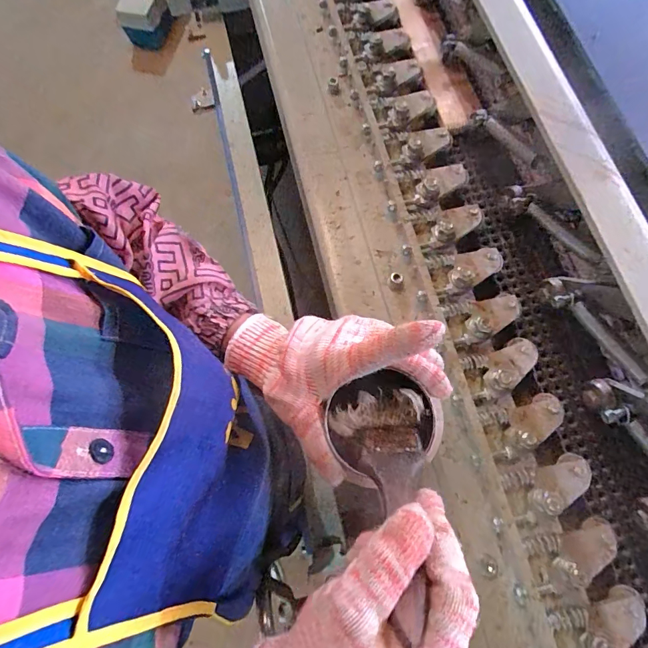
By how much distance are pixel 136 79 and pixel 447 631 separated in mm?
1938

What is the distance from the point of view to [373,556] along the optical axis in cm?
20.0

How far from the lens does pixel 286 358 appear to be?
0.306 m

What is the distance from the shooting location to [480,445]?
1.309 ft

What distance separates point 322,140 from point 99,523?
1.623 ft

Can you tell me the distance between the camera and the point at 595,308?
1.314 ft

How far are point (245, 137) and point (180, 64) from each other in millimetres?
961

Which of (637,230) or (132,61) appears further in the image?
(132,61)

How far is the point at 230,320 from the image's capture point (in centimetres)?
34.8

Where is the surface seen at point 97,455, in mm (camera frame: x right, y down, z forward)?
(-110, 64, 197)

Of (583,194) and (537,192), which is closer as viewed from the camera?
(583,194)

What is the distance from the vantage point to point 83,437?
195mm

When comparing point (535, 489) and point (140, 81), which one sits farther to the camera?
point (140, 81)

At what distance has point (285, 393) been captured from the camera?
1.000 ft

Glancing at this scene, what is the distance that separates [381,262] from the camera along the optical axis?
0.476m

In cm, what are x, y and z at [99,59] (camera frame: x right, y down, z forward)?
(-88.9, -104.7, 160.2)

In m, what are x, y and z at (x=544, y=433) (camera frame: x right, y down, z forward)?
(0.219, 0.109, 0.402)

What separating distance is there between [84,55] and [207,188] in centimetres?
70.0

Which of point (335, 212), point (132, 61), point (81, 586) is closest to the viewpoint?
point (81, 586)

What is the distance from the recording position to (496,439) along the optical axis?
1.371 feet

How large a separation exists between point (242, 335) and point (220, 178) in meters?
1.462

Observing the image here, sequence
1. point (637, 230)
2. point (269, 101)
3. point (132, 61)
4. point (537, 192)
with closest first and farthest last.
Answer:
point (637, 230), point (537, 192), point (269, 101), point (132, 61)

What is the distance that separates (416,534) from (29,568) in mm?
173
